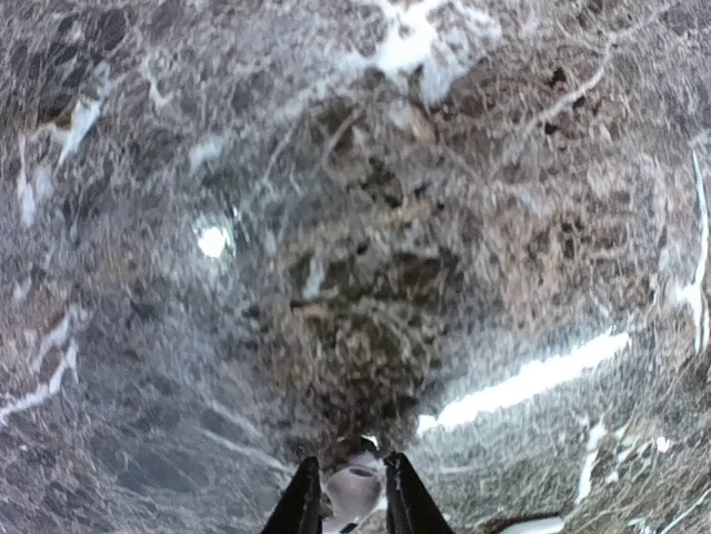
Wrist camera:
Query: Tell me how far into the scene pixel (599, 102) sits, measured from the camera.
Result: 3.1 in
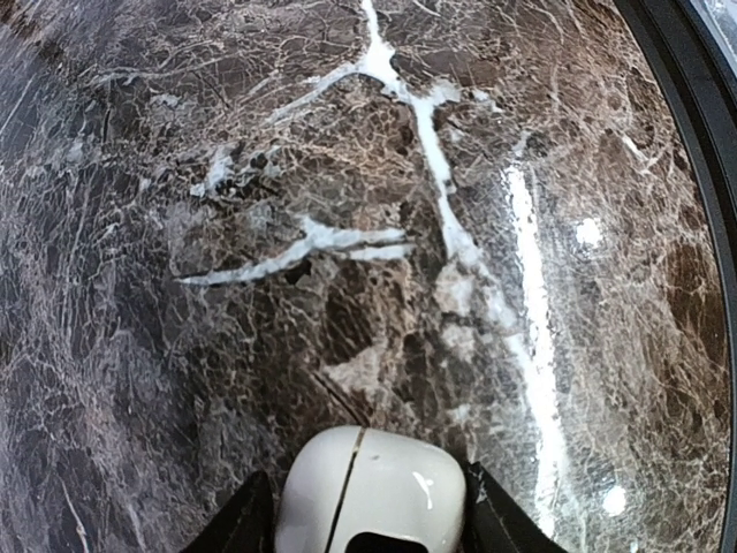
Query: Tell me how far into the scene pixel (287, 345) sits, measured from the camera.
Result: 4.3 in
